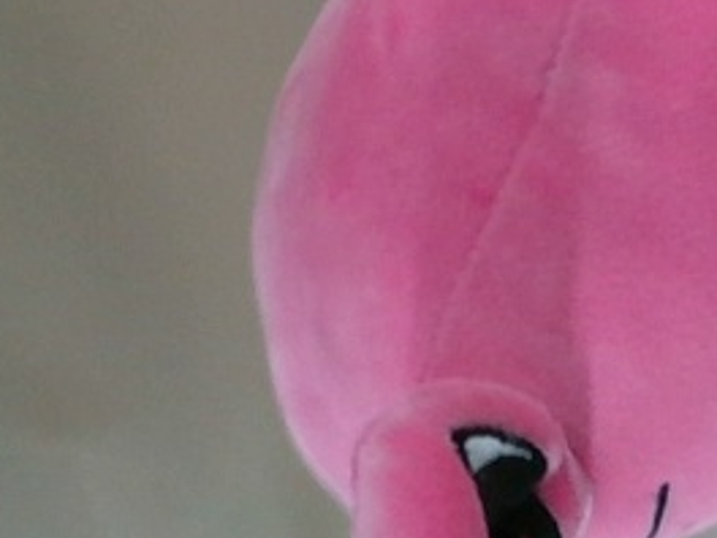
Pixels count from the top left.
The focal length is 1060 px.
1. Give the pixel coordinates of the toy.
639,123
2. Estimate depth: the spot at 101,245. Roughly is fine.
Approximately 57 centimeters
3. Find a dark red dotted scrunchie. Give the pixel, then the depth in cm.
I don't see any dark red dotted scrunchie in this image.
